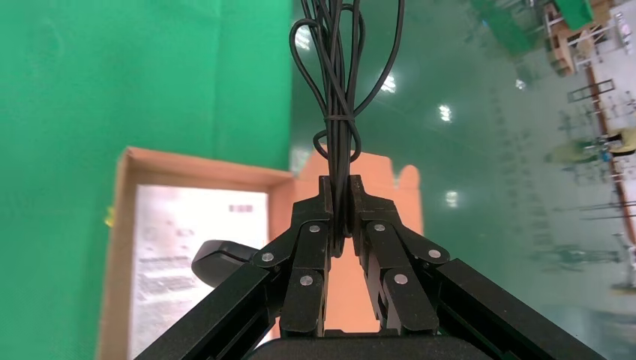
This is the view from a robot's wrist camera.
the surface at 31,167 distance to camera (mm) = 266
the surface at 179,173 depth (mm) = 337
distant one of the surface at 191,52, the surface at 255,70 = surface at 255,70
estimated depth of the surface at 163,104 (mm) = 351
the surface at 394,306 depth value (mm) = 79
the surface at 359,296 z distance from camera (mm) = 401
